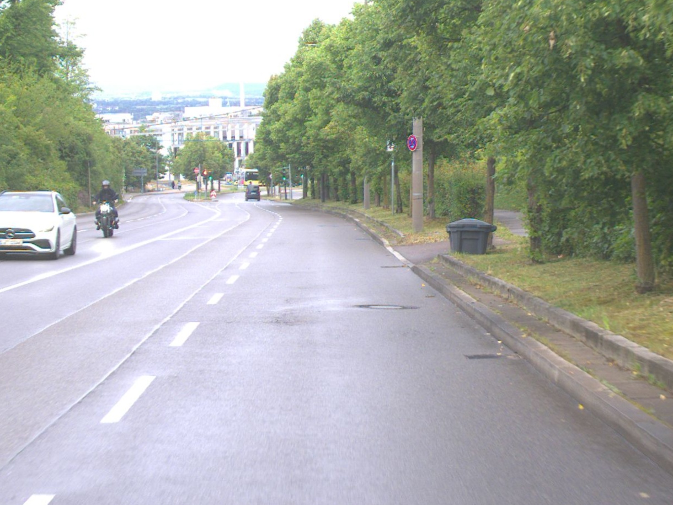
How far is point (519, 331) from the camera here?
19.3 metres

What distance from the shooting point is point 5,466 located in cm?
1048

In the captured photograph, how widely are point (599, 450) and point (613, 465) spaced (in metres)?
0.38

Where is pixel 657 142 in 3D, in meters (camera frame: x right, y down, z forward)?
(3.11, -1.06, 18.27)

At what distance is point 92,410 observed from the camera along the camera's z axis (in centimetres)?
1314

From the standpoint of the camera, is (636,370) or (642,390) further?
(636,370)

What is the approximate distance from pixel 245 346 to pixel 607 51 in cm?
448

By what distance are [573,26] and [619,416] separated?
5.82 meters

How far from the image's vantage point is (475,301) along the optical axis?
80.4 ft

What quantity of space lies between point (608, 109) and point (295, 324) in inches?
201

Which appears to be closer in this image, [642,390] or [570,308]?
[642,390]

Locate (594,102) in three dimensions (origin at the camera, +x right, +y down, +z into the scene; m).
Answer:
(2.43, -1.40, 17.79)

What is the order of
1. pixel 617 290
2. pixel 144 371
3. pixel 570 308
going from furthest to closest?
pixel 617 290
pixel 570 308
pixel 144 371

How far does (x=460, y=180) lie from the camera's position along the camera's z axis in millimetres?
53757

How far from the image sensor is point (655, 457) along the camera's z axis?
1111cm

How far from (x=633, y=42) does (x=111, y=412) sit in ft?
28.7

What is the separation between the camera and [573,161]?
59.6 ft

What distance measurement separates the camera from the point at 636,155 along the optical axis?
18.1 m

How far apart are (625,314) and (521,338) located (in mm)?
1524

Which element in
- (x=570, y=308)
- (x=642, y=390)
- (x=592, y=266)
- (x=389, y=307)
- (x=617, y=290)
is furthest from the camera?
(x=592, y=266)

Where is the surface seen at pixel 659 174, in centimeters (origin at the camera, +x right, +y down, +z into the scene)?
(315, -76, 1846)

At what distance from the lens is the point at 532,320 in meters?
20.0

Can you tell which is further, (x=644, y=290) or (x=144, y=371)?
(x=644, y=290)
